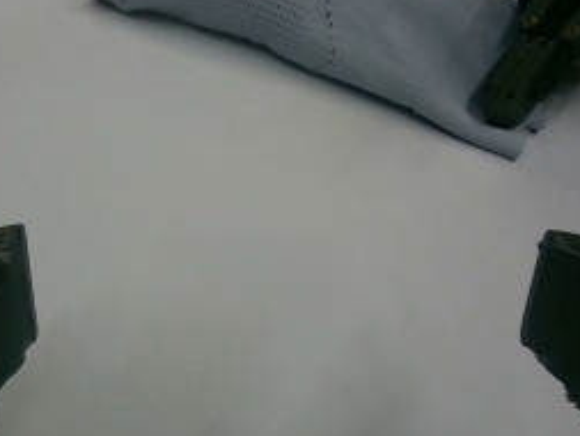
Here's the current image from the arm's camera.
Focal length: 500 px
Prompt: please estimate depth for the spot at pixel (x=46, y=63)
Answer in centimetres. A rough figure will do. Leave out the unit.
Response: 26

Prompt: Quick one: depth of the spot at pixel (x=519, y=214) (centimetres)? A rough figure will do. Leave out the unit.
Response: 22

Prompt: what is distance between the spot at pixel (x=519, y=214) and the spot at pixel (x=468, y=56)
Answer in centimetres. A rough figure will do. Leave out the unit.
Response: 9

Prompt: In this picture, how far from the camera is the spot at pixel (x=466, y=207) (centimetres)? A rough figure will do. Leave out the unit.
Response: 22

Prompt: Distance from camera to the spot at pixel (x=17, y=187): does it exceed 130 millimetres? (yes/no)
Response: Yes.

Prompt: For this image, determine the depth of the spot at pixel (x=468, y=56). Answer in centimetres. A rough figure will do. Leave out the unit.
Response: 26

